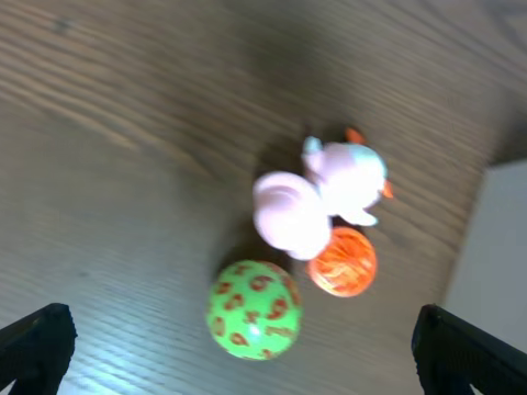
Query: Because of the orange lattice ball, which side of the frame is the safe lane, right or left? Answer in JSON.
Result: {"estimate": "left"}
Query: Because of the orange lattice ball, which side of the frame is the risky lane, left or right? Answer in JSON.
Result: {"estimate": "right"}
